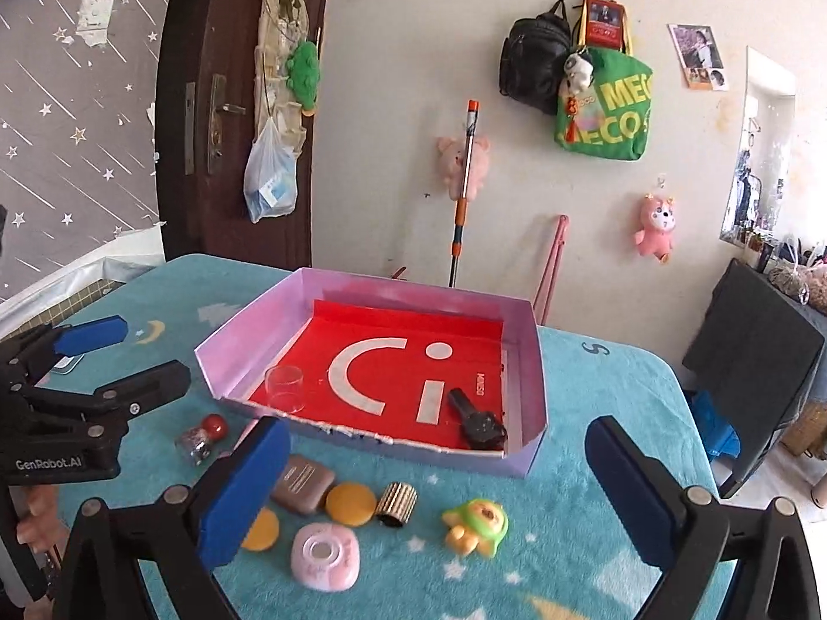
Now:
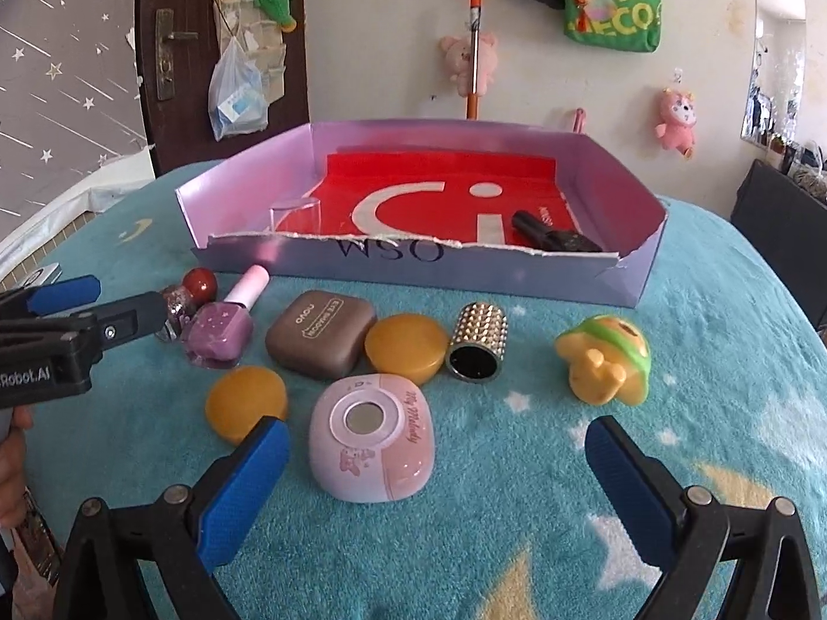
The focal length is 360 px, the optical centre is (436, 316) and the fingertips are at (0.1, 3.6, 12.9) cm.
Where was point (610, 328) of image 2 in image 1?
[474, 515]
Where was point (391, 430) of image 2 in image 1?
[335, 559]
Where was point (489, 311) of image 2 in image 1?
[403, 490]
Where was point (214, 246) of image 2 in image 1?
[226, 401]
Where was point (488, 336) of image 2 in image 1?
[399, 509]
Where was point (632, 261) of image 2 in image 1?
[517, 455]
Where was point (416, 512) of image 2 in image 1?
[347, 598]
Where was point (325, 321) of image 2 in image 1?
[303, 481]
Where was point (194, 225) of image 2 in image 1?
[209, 375]
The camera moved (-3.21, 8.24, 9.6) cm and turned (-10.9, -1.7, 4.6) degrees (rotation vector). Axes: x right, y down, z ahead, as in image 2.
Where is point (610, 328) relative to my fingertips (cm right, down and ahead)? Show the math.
In image 1: (474, 515)
Lens distortion: significant, but it mostly cancels in the depth
Corrected for the turn = (474, 515) rotated by (10.9, 1.7, -4.6) degrees = (493, 430)
Parallax in x = 493 − 610 = -117 px
Pixels from centre = 493 − 436 = 57 px
Depth = (focal length × move right − pixels from centre × move ahead) ÷ parallax = (360 × (-3.21) − 57 × 9.6) ÷ (-117) = (-1155.6 − 547.2) ÷ (-117) = -1702.8 ÷ (-117) = 14.6 cm
Right of the camera ≈ 7.7 cm
Down from the camera ≈ 0.5 cm
Offset = (right, down, depth) − fingertips = (7.7, 0.5, 14.6) − (0.1, 3.6, 12.9) = (7.6, -3.1, 1.7) cm
Would closing now pinch that exact spot? no
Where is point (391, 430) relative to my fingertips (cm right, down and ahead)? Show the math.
In image 1: (335, 559)
Lens distortion: too large to triangulate
Estimated depth ≈ 11.3 cm
Right of the camera = (x − centre x) × depth ÷ focal length = (391 − 436) × 11.3 ÷ 360 = -1.4 cm
Down from the camera = (y − centre y) × depth ÷ focal length = (430 − 316) × 11.3 ÷ 360 = 3.6 cm
Offset = (right, down, depth) − fingertips = (-1.4, 3.6, 11.3) − (0.1, 3.6, 12.9) = (-1.5, 0.0, -1.6) cm
Would closing now pinch that exact spot? yes
